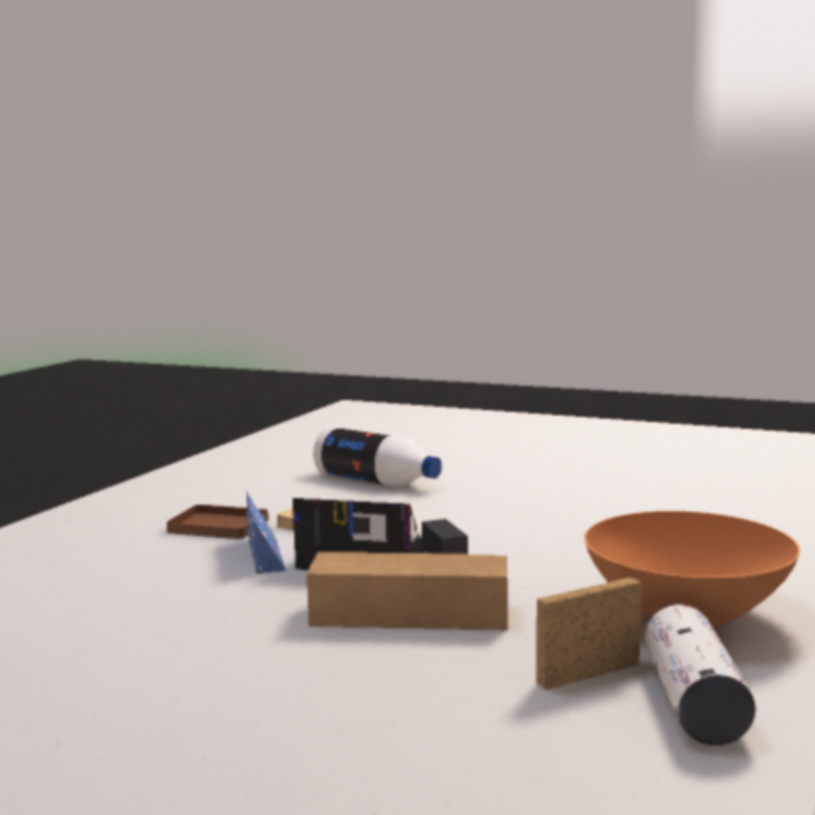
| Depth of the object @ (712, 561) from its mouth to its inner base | 0.07 m |
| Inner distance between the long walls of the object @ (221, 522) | 0.08 m |
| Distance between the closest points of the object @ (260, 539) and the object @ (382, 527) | 0.01 m |
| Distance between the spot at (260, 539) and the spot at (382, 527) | 0.13 m |
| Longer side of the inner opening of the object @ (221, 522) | 0.10 m |
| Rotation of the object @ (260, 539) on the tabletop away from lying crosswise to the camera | 78 degrees |
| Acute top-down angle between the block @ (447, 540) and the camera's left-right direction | 71 degrees |
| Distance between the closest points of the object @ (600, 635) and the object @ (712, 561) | 0.02 m |
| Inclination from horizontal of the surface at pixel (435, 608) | 90 degrees |
